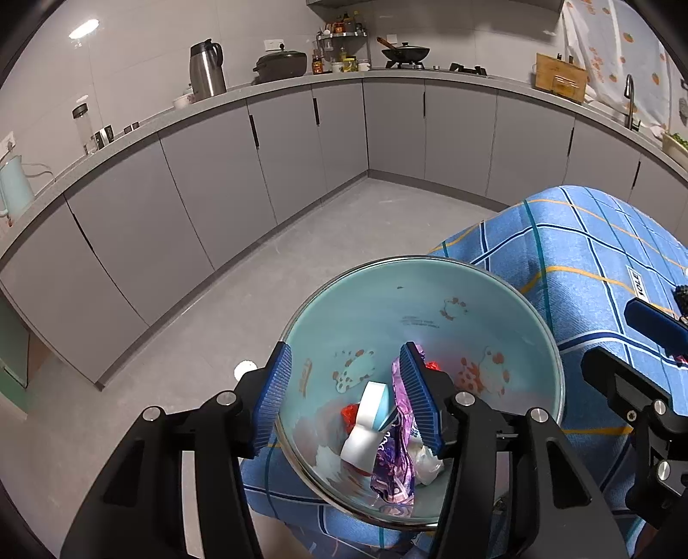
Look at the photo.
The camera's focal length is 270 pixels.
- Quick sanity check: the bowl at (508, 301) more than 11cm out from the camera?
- yep
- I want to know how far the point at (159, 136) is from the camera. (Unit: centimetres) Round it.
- ~64cm
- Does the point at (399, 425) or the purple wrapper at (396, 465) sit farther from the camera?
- the point at (399, 425)
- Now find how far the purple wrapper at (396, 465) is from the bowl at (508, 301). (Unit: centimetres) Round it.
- ~17cm
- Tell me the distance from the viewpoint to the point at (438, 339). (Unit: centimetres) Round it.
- ~29cm
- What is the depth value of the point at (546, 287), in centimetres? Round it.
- ~20cm
